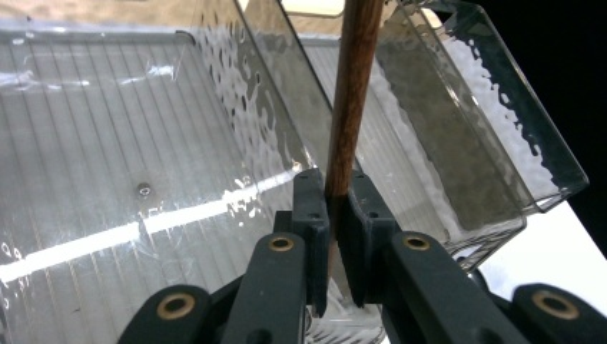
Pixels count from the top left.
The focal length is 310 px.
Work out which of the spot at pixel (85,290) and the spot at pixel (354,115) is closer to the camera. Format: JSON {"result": "spot at pixel (354,115)"}
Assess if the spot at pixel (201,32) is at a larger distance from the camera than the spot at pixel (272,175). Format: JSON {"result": true}
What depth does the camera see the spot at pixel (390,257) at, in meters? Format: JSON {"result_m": 0.070}
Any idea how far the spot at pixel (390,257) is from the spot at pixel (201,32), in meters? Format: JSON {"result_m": 0.247}
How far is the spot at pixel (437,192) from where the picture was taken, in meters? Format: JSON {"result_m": 0.321}
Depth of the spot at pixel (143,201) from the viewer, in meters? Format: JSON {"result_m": 0.195}
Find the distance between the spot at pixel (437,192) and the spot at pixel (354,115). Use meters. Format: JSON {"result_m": 0.279}
